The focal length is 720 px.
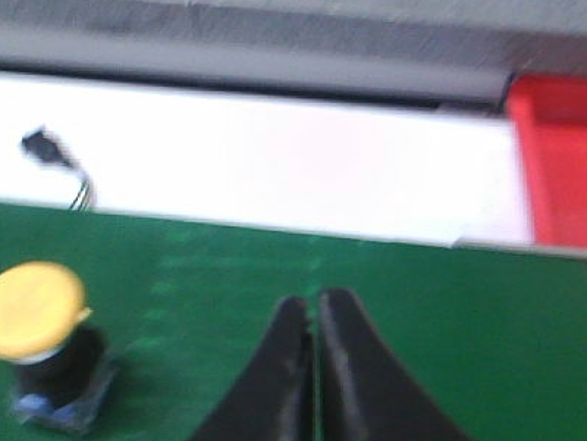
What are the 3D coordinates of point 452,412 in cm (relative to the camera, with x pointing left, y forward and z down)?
(-6.9, 32.4, 8.3)

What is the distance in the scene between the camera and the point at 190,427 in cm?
31.8

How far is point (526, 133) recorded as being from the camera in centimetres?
48.7

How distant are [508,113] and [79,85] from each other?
32.2 cm

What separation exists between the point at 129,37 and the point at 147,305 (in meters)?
0.242

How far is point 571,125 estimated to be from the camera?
52.8cm

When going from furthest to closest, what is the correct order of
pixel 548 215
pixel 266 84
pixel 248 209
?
1. pixel 266 84
2. pixel 248 209
3. pixel 548 215

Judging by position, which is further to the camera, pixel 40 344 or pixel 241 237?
pixel 241 237

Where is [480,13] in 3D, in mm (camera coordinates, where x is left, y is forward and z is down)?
(-124, 466, -136)

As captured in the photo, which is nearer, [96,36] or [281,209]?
[281,209]

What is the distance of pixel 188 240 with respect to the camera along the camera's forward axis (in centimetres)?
37.5

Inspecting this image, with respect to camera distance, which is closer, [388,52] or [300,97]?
[388,52]

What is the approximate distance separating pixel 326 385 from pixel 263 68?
455 millimetres

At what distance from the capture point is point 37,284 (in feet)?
0.903

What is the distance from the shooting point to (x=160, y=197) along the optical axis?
48.2 cm

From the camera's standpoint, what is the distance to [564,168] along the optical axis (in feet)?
1.661

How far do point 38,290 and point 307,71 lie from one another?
307 millimetres

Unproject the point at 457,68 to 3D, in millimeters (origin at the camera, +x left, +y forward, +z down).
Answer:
(-118, 509, -109)

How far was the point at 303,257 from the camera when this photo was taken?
14.53 inches

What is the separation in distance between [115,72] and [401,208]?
24.4cm

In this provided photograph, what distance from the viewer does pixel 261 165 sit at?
503mm

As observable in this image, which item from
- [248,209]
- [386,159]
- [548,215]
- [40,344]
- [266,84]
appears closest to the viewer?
[40,344]

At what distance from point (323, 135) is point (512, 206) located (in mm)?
141
